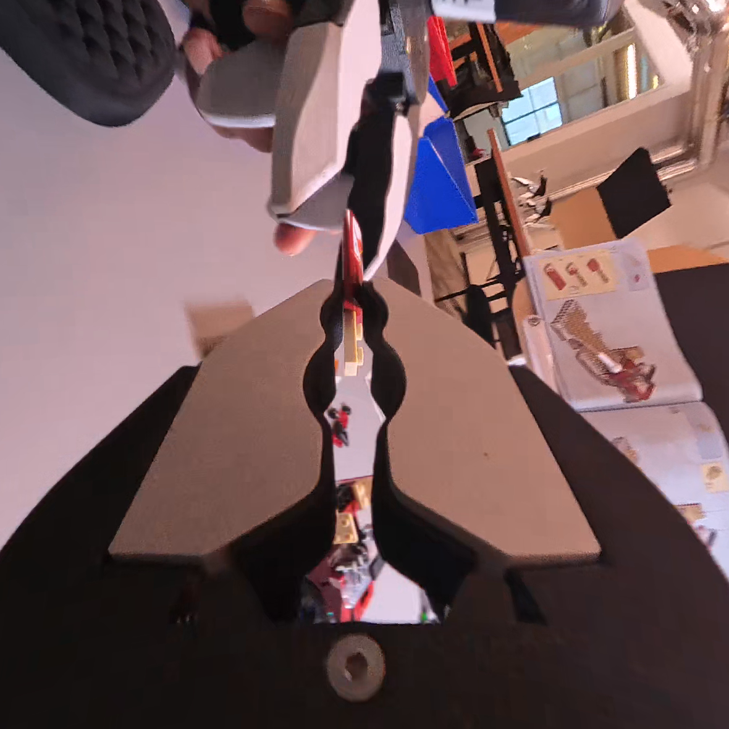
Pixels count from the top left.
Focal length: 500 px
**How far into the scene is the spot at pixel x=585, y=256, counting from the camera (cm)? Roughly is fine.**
Estimated at 56cm.

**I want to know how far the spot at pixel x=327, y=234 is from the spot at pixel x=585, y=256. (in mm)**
Close to 294mm.

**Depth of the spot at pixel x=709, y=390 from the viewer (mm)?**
The depth is 495mm.

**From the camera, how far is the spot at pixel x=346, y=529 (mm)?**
Depth: 281mm.

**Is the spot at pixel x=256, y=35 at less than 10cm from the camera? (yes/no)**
No.

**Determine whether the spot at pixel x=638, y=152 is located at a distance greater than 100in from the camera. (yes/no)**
No.

